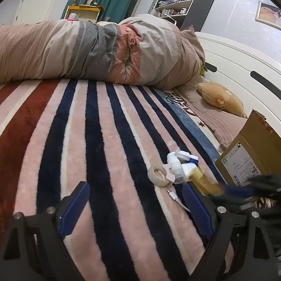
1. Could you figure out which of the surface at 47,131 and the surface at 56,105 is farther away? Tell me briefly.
The surface at 56,105.
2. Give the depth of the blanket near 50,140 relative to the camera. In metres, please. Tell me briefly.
0.184 m from the camera.
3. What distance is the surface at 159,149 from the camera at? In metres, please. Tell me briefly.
About 0.267 m from the camera.
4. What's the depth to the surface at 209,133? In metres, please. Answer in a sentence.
Its depth is about 0.426 m.
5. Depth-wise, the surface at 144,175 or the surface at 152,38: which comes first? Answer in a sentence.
The surface at 144,175 is nearer the lens.
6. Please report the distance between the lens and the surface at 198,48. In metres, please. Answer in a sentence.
I'd say 0.535 m.
